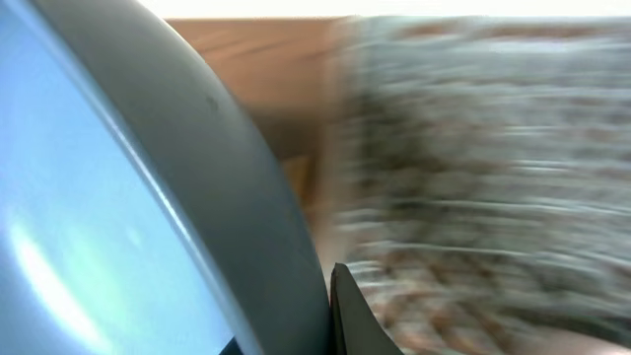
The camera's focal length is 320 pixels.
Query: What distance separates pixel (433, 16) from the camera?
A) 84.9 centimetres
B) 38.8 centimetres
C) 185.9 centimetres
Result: B
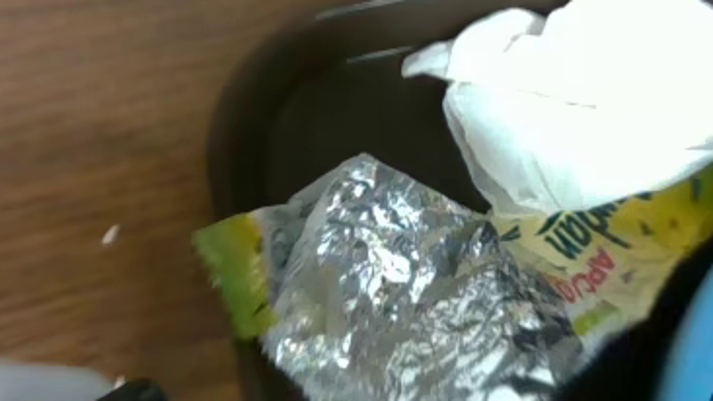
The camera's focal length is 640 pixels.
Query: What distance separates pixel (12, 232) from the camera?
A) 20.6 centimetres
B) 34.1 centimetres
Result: A
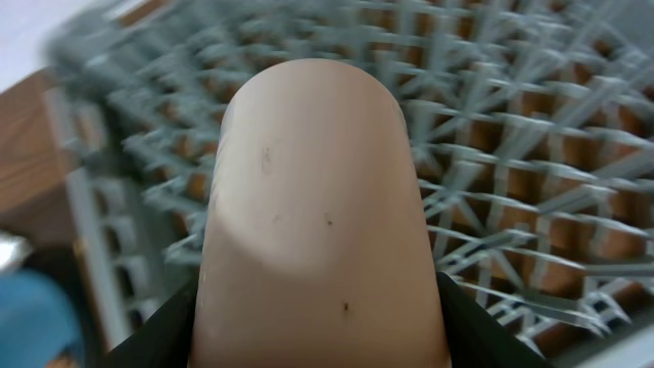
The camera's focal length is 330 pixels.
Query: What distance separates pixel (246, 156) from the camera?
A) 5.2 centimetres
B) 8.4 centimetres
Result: B
